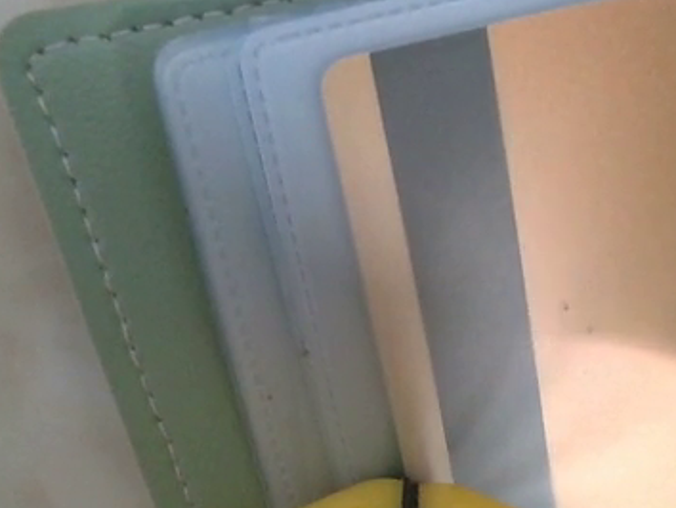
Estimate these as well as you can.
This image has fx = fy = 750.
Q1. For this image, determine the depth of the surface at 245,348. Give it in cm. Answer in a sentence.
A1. From where the picture was taken, the surface at 245,348 is about 8.2 centimetres away.

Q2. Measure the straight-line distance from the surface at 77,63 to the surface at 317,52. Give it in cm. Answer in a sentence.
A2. The estimated distance from the surface at 317,52 to the surface at 77,63 is 2.3 centimetres.

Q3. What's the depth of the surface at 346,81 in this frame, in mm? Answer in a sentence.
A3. Looking through the camera, the surface at 346,81 is about 77 millimetres away.

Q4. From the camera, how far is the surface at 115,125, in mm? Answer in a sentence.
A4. The estimated depth of the surface at 115,125 from the camera is 77 millimetres.

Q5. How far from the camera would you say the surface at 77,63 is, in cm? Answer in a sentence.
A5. The distance between the lens and the surface at 77,63 is 7.5 centimetres.

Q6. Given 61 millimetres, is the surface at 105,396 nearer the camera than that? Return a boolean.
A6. False

